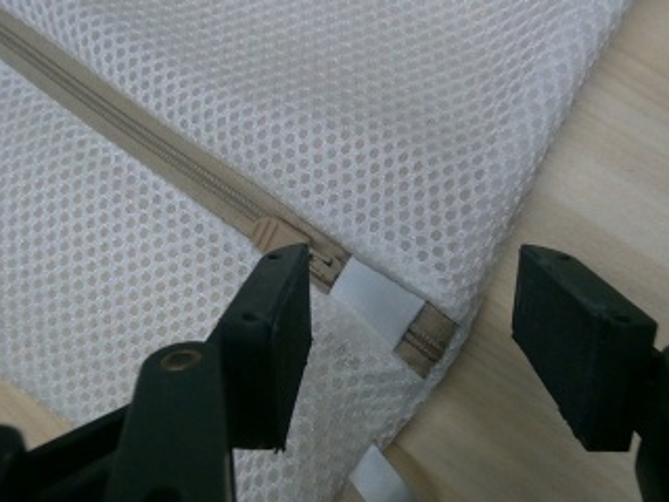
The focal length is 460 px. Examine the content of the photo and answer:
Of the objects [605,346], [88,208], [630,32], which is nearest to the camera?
[605,346]

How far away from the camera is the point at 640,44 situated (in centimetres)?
12.7

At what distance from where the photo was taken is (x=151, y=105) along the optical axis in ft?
0.486

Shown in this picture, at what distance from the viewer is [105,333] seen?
0.445 feet

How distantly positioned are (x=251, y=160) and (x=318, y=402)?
7.0 centimetres

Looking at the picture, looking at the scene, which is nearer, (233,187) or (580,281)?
(580,281)

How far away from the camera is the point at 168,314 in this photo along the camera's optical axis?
131 millimetres

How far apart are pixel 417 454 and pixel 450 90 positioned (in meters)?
0.101

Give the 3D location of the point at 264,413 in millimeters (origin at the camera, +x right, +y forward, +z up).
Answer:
(-11, 72, -25)

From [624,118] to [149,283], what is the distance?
0.146m

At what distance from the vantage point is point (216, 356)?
0.069 m

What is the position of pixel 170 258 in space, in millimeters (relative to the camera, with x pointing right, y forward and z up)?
(-47, 135, -2)

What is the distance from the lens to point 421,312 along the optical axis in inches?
4.25

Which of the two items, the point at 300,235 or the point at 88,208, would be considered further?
the point at 88,208

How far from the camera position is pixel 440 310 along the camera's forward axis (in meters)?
0.106

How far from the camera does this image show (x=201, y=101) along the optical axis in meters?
0.142

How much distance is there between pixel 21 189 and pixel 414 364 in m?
0.144

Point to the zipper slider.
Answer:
(281, 231)
